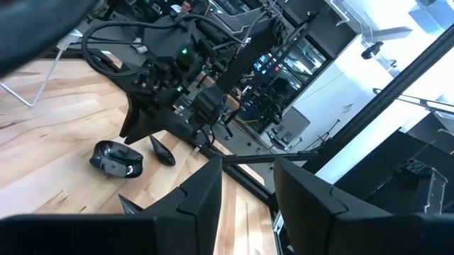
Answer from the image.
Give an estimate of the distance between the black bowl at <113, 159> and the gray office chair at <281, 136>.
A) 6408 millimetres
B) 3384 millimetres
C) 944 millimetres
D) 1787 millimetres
B
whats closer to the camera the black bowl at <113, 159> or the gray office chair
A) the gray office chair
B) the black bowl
B
